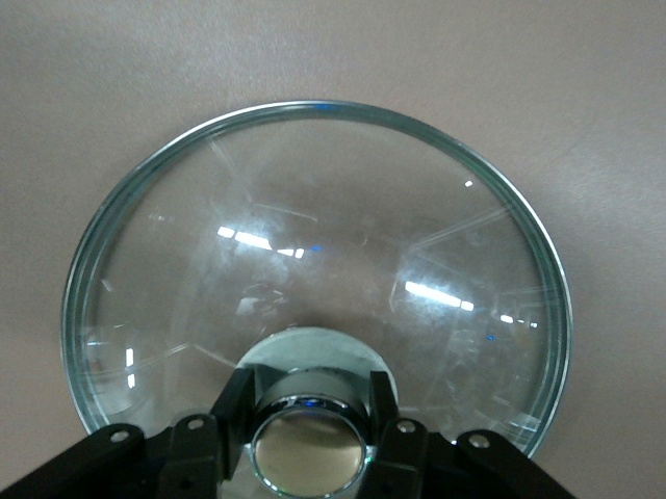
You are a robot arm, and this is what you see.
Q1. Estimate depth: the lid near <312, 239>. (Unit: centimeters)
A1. The lid near <312, 239> sits about 18.6 cm away.

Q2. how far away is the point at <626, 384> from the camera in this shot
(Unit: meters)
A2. Approximately 0.207 m.

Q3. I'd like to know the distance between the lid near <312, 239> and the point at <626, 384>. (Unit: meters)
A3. My estimate is 0.179 m.

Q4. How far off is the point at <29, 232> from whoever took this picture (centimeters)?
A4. Close to 18.7 cm.

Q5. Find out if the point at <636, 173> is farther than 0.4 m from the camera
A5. No.

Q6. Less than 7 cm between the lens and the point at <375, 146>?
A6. No.

